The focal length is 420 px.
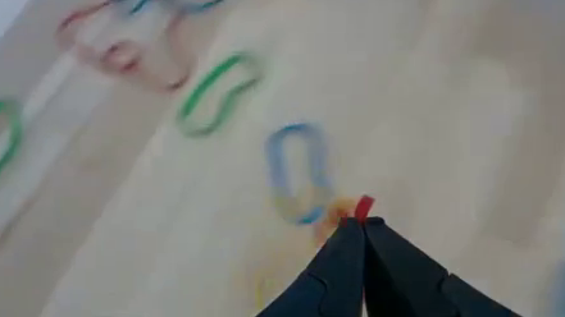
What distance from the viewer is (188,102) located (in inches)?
12.16

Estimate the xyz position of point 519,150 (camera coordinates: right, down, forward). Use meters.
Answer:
(0.178, -0.006, 0.298)

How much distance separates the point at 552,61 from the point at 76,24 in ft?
1.225

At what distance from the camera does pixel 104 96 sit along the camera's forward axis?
31.0 cm

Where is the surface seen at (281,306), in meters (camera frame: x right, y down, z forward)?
(0.000, 0.023, 0.063)

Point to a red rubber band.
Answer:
(363, 205)

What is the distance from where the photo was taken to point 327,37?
323 millimetres

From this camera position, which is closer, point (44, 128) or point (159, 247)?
point (159, 247)

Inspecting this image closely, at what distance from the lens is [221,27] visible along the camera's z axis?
325 mm

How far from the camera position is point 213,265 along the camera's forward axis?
0.279m

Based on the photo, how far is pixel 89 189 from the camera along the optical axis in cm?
29.3

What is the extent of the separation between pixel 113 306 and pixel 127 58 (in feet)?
0.580

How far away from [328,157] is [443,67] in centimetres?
11.8

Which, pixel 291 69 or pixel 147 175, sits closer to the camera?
pixel 147 175

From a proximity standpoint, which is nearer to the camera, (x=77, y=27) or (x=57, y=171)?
(x=57, y=171)

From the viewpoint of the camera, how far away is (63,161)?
29.8 centimetres

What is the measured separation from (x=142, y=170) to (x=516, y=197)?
0.268 metres

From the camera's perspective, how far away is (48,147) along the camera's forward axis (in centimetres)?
30.0
